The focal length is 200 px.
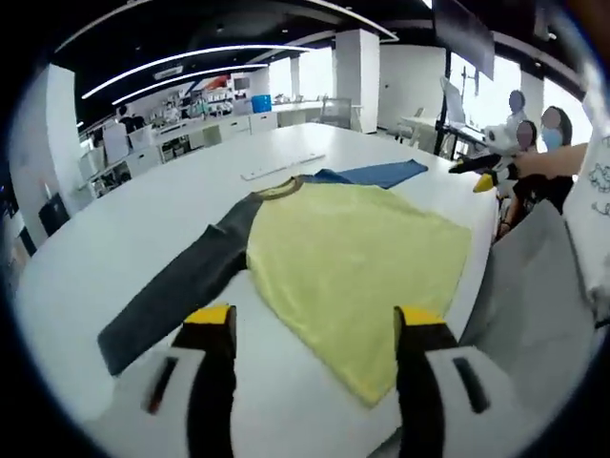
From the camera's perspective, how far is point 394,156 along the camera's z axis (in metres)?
0.684

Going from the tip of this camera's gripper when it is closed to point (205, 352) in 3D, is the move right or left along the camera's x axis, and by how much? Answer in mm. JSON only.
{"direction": "left", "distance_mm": 43}

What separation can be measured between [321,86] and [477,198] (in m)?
6.115

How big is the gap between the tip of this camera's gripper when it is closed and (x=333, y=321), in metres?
0.114

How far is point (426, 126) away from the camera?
1.837 m

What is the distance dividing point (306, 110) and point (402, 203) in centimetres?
314.7

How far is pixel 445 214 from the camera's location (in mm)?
387

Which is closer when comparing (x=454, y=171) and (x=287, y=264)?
(x=287, y=264)

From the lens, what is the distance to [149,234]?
34.9cm

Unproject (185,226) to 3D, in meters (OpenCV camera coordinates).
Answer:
(-0.277, 0.007, 0.370)

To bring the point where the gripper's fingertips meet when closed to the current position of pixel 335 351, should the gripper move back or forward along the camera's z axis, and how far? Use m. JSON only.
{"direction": "forward", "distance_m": 0.061}

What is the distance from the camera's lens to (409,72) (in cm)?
349.4

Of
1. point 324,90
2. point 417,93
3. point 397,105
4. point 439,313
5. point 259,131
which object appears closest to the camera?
point 439,313

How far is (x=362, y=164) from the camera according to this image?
604 millimetres

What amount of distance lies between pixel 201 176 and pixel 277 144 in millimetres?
373

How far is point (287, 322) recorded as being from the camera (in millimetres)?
215

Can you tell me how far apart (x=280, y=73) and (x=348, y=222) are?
7716 millimetres

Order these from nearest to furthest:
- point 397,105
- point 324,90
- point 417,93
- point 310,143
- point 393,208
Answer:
point 393,208 → point 310,143 → point 417,93 → point 397,105 → point 324,90

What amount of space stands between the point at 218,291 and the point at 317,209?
9.48 inches

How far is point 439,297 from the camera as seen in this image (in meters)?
0.227

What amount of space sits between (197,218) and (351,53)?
15.842 ft

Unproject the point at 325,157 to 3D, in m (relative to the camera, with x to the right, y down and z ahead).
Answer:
(0.041, -0.222, 0.660)

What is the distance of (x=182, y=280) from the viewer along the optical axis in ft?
0.835

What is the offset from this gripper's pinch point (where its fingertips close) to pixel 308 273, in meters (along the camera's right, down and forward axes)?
(-0.005, 0.019, 0.149)

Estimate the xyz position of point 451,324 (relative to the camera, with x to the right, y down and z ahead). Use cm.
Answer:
(17.9, 13.2, 19.1)

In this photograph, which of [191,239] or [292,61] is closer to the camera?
[191,239]

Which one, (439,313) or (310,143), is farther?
(310,143)
